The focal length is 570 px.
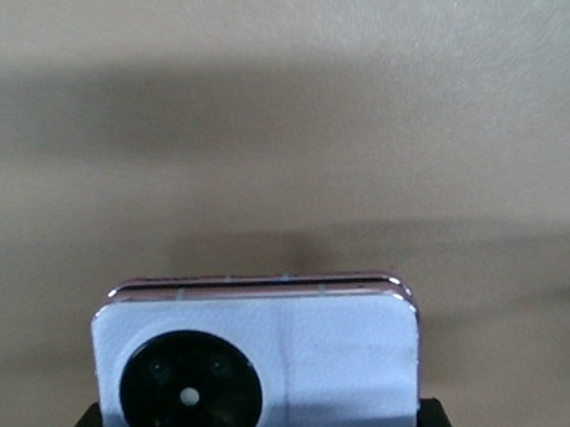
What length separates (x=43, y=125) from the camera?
0.621 feet

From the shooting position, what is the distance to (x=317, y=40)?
0.177 meters

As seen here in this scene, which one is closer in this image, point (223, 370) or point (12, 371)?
point (223, 370)

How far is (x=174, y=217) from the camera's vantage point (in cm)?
19.5

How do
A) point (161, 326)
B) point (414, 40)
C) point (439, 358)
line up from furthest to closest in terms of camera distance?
point (439, 358) > point (414, 40) > point (161, 326)

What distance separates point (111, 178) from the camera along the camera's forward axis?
0.193 meters

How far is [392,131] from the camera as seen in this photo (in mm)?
183

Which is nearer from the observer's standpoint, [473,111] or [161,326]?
[161,326]

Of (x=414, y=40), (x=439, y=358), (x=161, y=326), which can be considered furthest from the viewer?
(x=439, y=358)

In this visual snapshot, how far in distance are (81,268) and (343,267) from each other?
0.300 feet

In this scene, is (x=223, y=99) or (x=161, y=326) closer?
(x=161, y=326)

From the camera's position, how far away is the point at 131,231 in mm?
197

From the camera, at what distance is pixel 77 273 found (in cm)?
20.2

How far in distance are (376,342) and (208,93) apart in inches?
3.88

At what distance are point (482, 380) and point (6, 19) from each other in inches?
7.95

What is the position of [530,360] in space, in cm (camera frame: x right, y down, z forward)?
(8.8, 5.3, 20.1)

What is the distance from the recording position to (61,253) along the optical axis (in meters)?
0.201

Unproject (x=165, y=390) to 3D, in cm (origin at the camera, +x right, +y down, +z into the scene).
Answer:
(-2.7, 4.0, 12.8)

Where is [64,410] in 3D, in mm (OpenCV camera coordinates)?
(-83, 74, 217)

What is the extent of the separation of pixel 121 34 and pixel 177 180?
0.049 metres

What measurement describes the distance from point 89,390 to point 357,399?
12.5 cm

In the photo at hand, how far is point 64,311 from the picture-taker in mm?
206

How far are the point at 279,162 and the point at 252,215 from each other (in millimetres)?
20
